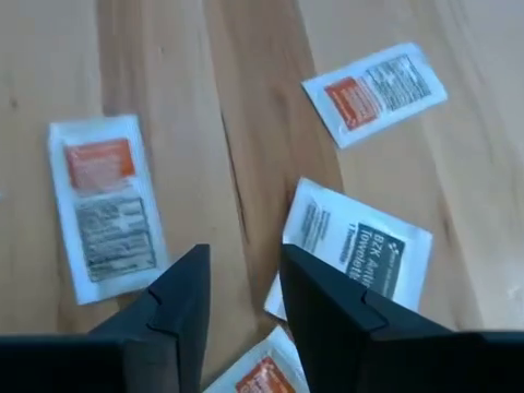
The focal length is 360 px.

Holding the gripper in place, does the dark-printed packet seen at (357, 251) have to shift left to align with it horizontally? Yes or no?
Yes.
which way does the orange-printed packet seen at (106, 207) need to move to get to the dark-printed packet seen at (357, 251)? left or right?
Right.
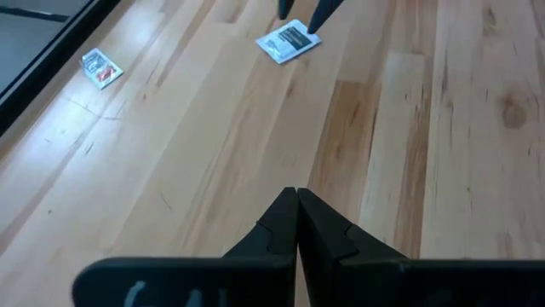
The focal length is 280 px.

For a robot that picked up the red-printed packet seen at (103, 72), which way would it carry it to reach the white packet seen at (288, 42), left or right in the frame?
Right.
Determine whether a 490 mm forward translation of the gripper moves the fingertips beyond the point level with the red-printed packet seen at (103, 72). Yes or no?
Yes.
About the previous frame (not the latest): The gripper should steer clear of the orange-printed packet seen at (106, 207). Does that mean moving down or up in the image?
Down.
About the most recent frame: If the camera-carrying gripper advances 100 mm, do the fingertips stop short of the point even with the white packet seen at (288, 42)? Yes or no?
Yes.
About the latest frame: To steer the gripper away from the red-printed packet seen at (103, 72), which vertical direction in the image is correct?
Down.
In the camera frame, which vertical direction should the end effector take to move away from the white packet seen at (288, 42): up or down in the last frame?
Down.
